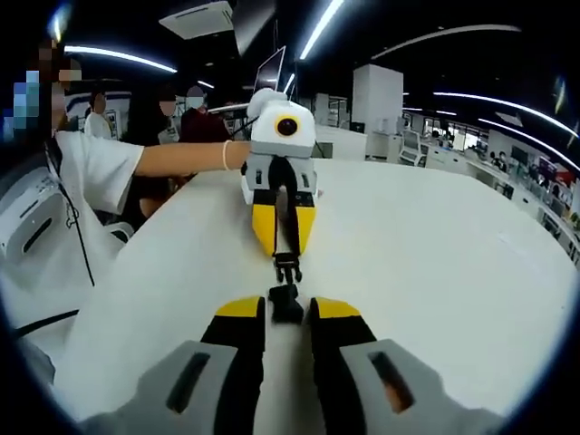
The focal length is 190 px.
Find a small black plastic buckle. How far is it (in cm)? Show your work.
Location: (286, 262)
Opposite edges: (276, 270), (299, 266)
Apparent size = √((299 - 276)² + (270 - 266)²) = 23 px
Physical size ≈ 1.9 cm
Depth = focal length × physical size / apparent size = 190 × 1.9 / 23 = 15.7 cm
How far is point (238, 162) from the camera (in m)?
0.303
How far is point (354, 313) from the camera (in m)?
0.084
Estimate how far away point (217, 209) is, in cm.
25.7
